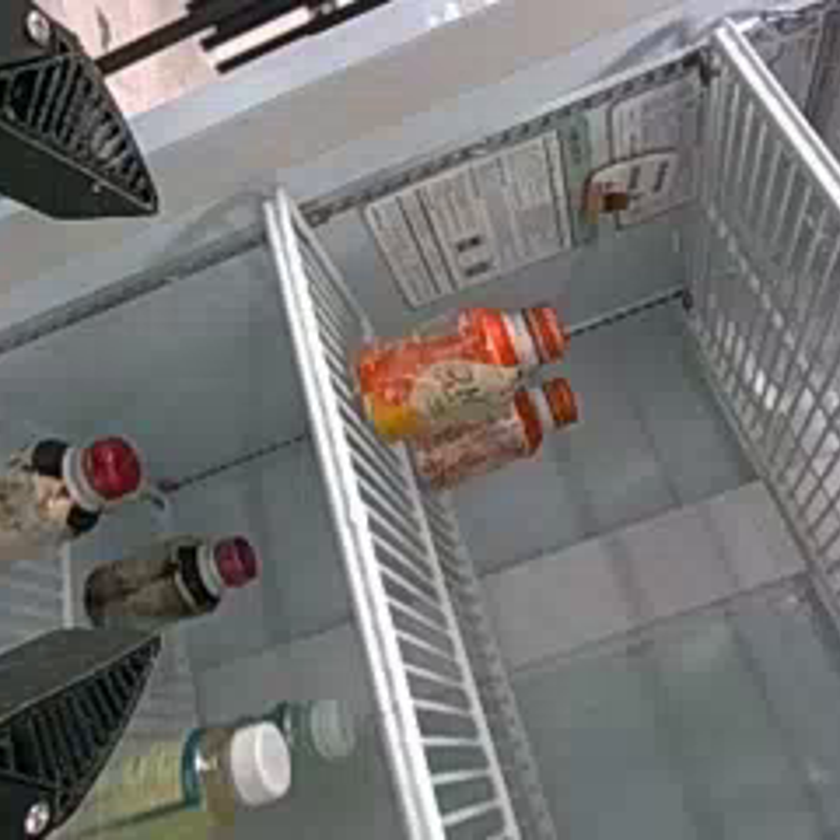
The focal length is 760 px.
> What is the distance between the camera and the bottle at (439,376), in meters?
about 0.45 meters
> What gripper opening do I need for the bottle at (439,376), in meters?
about 0.06 meters
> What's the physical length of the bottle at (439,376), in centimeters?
about 13 centimeters
